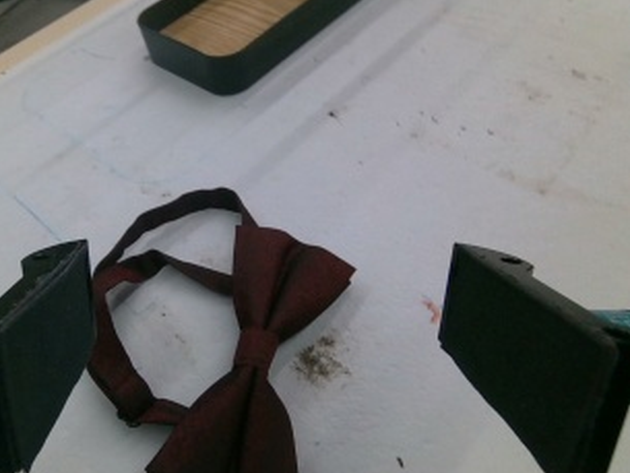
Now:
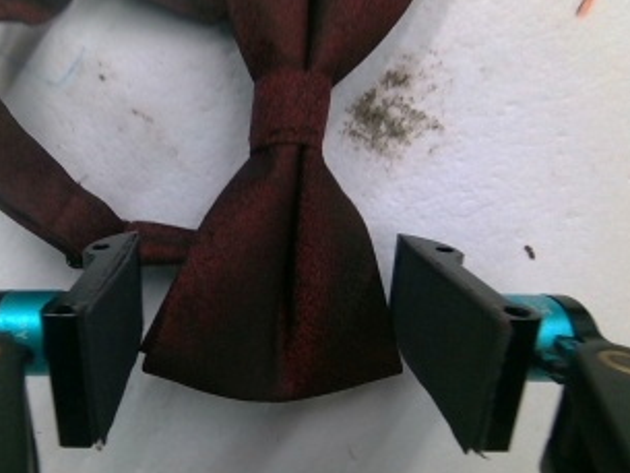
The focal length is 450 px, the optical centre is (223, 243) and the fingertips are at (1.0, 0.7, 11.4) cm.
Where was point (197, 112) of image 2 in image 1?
[211, 342]
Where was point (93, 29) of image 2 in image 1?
[164, 289]
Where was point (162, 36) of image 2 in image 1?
[200, 297]
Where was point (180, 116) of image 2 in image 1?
[201, 343]
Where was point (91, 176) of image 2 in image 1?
[143, 368]
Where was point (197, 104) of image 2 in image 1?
[212, 338]
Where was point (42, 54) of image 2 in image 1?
[134, 297]
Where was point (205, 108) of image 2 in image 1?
[216, 341]
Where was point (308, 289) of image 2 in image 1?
[249, 452]
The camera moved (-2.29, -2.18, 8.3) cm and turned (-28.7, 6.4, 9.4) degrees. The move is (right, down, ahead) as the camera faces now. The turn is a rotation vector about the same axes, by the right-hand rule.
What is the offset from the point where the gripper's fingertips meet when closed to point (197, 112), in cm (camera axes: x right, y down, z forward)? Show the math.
Match in image 1: (211, 342)
Lens distortion: small
With the camera's turn undone = (211, 342) rotated by (28.7, -6.4, -9.4) degrees = (157, 117)
Disparity in x = 157 - 197 = -40 px
Pixels from centre = 157 - 223 = -66 px
Depth = (focal length × move right - pixels from centre × move ahead) / disparity = (450 × (-2.29) - (-66) × 8.3) / (-40) = (-1030.5 - (-547.8)) / (-40) = -482.7 / (-40) = 12.1 cm
Right of the camera = (x - centre x) × depth / focal length = (197 - 223) × 12.1 / 450 = -0.7 cm
Down from the camera = (y - centre y) × depth / focal length = (112 - 243) × 12.1 / 450 = -3.5 cm
From the fingertips = (right, down, depth) - fingertips = (-0.7, -3.5, 12.1) - (1.0, 0.7, 11.4) = (-1.7, -4.2, 0.7) cm
If I closed now, would that point be between the fingertips? no
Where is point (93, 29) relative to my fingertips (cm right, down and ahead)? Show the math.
Match in image 1: (164, 289)
Lens distortion: small
With the camera's turn undone = (164, 289) rotated by (28.7, -6.4, -9.4) degrees = (94, 68)
Disparity in y = 68 - 29 = 39 px
Pixels from centre = 68 - 243 = -175 px
Depth = (focal length × move down - pixels from centre × move ahead) / disparity = (450 × (-2.18) - (-175) × 8.3) / 39 = (-981 - (-1452.5)) / 39 = 471.5 / 39 = 12.1 cm
Right of the camera = (x - centre x) × depth / focal length = (93 - 223) × 12.1 / 450 = -3.5 cm
Down from the camera = (y - centre y) × depth / focal length = (29 - 243) × 12.1 / 450 = -5.8 cm
From the fingertips = (right, down, depth) - fingertips = (-3.5, -5.8, 12.1) - (1.0, 0.7, 11.4) = (-4.5, -6.5, 0.7) cm
If I closed now, would that point be between the fingertips? no
